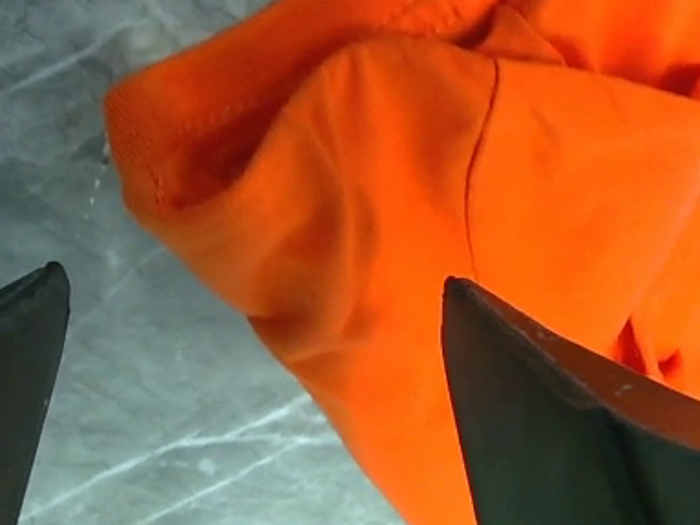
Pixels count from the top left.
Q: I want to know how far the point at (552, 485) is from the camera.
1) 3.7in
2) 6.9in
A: 1) 3.7in
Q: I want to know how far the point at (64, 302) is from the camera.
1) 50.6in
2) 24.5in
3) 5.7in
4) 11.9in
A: 3) 5.7in
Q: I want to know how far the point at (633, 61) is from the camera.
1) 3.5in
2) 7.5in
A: 2) 7.5in
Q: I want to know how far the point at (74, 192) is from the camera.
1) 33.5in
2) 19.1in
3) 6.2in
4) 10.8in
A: 3) 6.2in
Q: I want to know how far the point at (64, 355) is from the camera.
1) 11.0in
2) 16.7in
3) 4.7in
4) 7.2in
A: 4) 7.2in
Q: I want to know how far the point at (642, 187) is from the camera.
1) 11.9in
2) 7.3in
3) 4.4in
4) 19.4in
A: 2) 7.3in
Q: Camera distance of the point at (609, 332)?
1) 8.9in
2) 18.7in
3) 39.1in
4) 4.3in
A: 1) 8.9in
